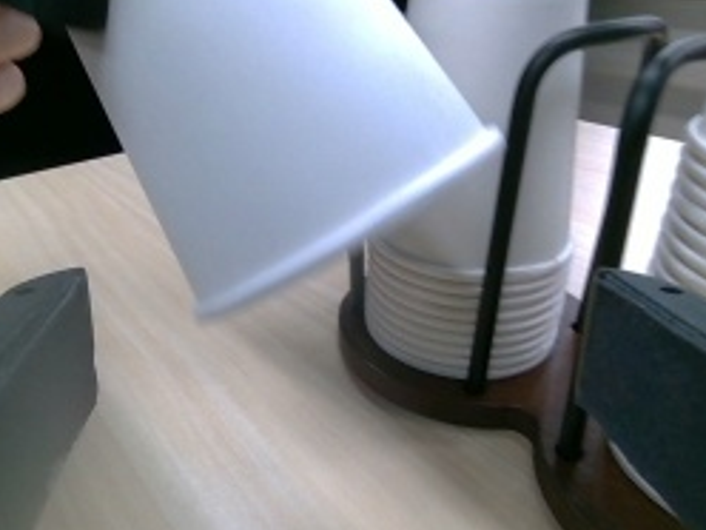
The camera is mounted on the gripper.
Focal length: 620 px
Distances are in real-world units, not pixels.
### Calculate the distance from the spot at column 380, row 269 to the spot at column 525, row 135. Roughly is fine. Tell me briefly.
About 76 millimetres.

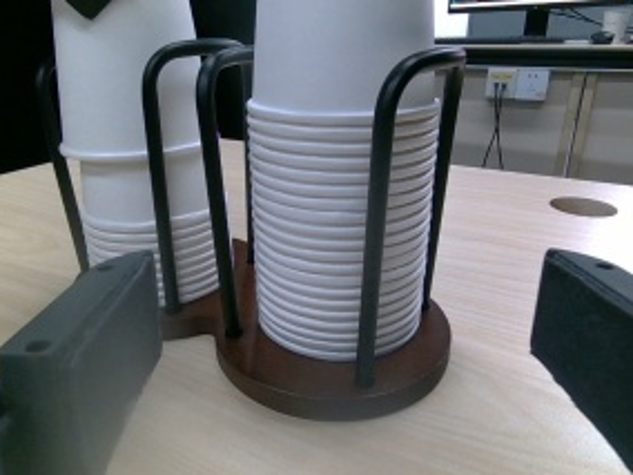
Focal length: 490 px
### Calculate the distance from the spot at column 308, row 61 to the spot at column 429, row 435. Roughly is fine. Tell me briefly.
About 136 millimetres.

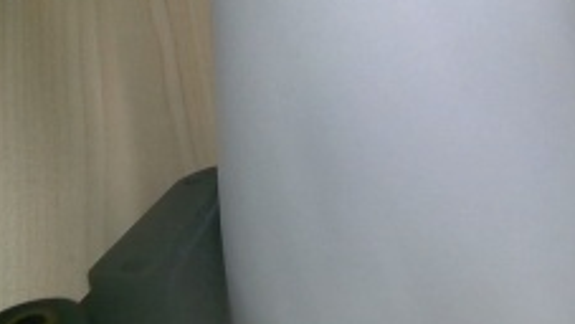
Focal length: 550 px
### Calculate the distance from the spot at column 77, row 36 to the spot at column 231, row 125. Roughly is fine. Tell me briefly.
About 141 millimetres.

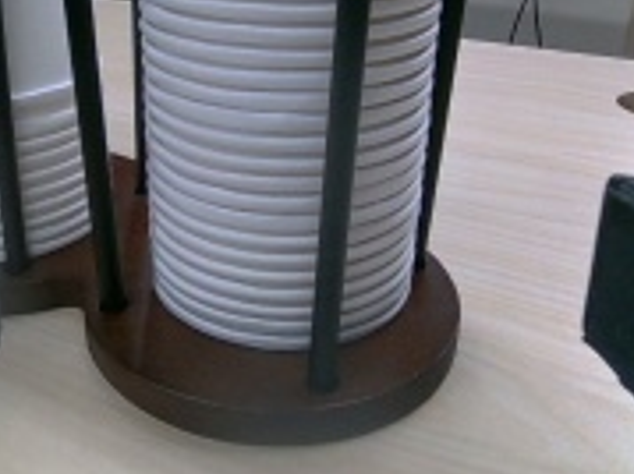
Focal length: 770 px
### Calculate the distance from the spot at column 564, row 429 to the spot at column 185, row 380. Roughly is fine. Tell me briefly.
About 92 millimetres.

